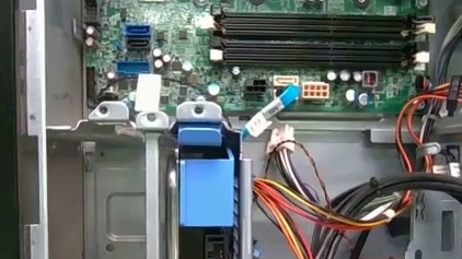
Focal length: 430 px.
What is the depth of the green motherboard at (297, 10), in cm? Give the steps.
Physical span ≈ 24.0 cm
Edges: (84, 10), (426, 10)
Span in pixels = 426 − 84 = 342 px
Distance from the camera = focal length × physical span / span in pixels = 430 × 24.0 / 342 = 30.2 cm
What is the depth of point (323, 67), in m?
0.30
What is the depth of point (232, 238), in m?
0.18
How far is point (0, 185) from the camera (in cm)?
14.9
